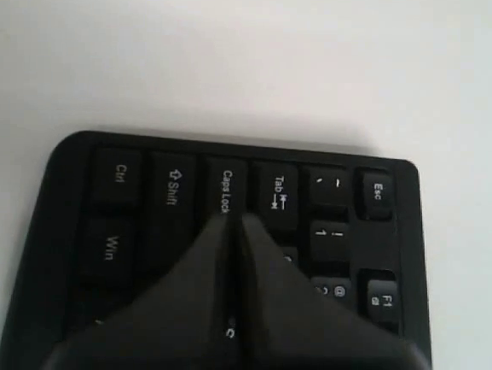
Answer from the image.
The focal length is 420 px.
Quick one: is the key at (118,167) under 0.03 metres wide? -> Yes
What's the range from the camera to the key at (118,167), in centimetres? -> It's 14.6 centimetres away.
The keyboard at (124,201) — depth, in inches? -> Close to 5.6 inches.
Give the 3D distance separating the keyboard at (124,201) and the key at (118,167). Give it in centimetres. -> Roughly 1.2 centimetres.
